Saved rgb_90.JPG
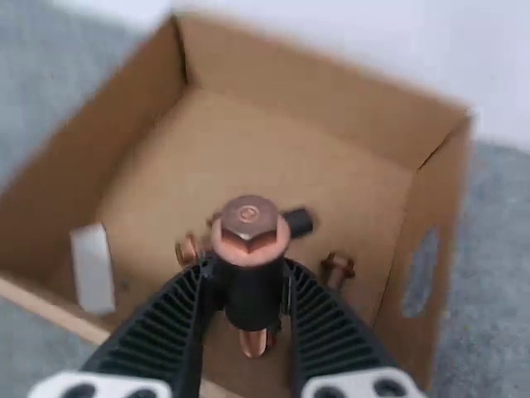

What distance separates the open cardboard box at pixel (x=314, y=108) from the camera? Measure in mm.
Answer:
About 262 millimetres.
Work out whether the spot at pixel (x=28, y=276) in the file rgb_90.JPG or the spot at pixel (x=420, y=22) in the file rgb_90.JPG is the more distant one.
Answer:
The spot at pixel (x=420, y=22) in the file rgb_90.JPG, I'd say.
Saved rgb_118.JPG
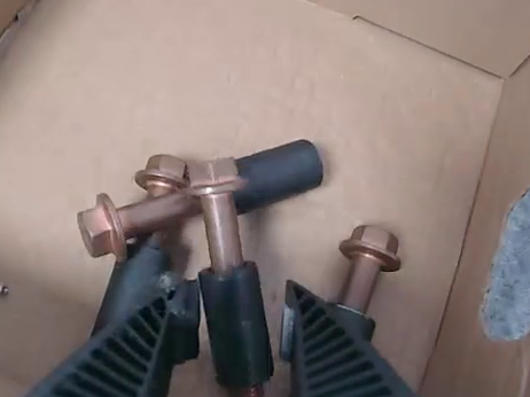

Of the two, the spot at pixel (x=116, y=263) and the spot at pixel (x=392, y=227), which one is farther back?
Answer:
Looks like the spot at pixel (x=392, y=227).
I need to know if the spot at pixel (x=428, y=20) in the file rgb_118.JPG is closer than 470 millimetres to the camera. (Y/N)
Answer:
Y
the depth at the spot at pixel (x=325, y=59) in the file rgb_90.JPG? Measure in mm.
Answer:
Somewhere near 234 millimetres.
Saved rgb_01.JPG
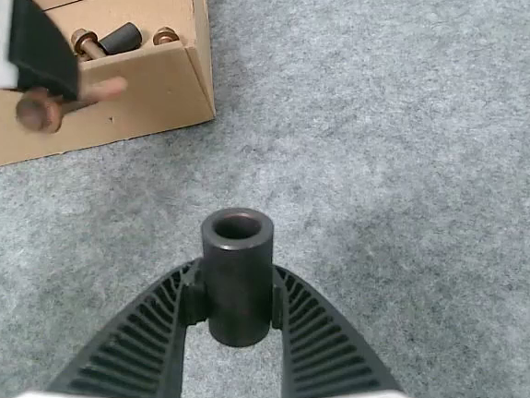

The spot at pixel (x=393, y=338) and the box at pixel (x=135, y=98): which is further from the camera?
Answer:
It's the box at pixel (x=135, y=98).
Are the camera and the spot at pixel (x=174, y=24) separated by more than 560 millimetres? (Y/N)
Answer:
N
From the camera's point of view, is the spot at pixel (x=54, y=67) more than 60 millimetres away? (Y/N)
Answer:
Y
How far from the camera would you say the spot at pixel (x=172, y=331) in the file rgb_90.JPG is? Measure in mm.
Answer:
It's 93 millimetres away.
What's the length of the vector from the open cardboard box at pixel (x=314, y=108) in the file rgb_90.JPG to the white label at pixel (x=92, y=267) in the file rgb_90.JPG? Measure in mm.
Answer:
I get 176 millimetres.
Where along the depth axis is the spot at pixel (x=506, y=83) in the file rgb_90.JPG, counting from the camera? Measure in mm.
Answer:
Maybe 258 millimetres.
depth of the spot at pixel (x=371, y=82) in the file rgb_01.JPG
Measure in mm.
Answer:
Roughly 293 millimetres.
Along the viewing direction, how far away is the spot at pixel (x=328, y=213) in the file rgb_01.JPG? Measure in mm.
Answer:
Somewhere near 250 millimetres.
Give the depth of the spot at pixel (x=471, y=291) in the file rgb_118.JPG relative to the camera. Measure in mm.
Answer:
It's roughly 171 millimetres from the lens.
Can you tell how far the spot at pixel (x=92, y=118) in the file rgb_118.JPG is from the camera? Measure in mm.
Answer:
The depth is 190 millimetres.
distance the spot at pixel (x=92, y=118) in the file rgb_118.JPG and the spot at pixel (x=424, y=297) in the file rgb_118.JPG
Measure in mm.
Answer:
~136 millimetres
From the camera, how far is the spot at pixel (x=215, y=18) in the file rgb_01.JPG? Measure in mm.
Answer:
Approximately 358 millimetres.
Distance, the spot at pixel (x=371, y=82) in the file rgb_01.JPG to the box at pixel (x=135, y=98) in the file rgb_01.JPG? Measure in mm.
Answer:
161 millimetres or so.
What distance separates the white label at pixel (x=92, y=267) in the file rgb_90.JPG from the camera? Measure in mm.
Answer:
Estimated at 220 millimetres.
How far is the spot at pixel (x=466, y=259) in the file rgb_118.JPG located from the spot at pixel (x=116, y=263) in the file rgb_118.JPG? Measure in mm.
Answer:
Around 120 millimetres, point to point.
